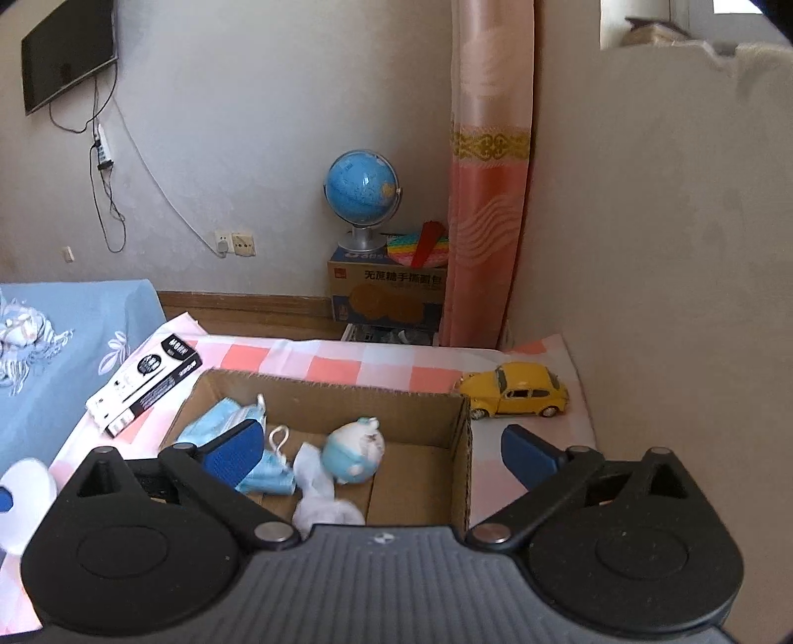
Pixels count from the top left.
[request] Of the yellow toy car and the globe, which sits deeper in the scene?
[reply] globe
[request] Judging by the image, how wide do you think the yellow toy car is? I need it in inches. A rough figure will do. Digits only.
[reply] 2
